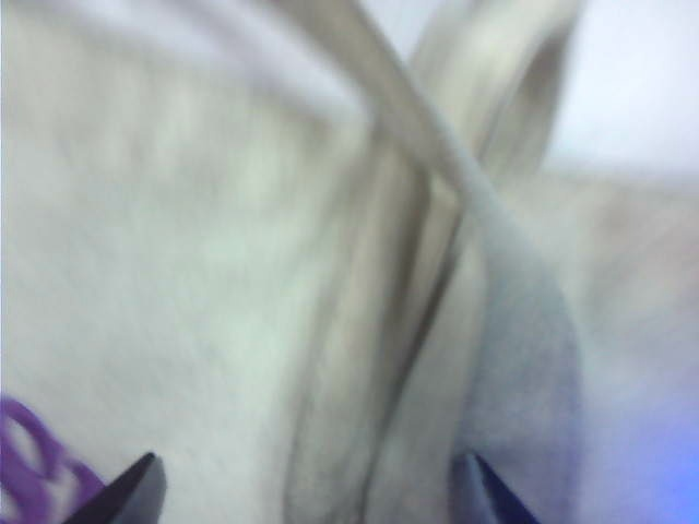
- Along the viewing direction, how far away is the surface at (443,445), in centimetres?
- 12.7 centimetres from the camera.
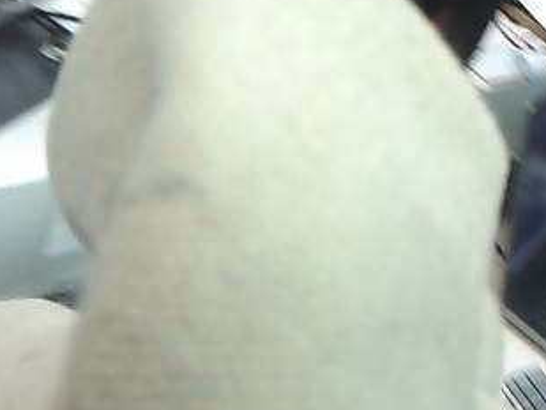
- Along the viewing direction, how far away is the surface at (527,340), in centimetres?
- 92.6 centimetres from the camera.
